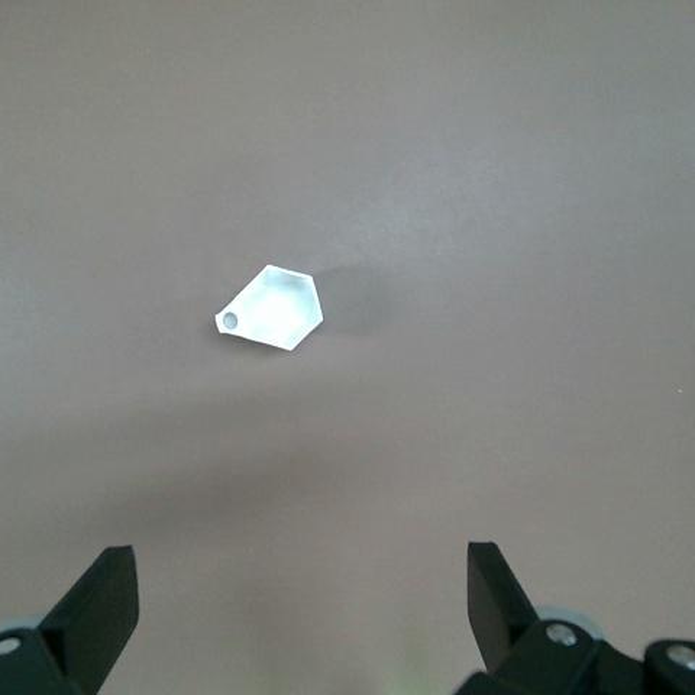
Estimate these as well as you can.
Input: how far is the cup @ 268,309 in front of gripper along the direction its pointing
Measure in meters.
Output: 0.427 meters
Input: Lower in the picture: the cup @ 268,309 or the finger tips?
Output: the finger tips
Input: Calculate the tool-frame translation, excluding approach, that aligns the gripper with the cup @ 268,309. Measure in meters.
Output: 0.059 meters left, 0.053 meters up
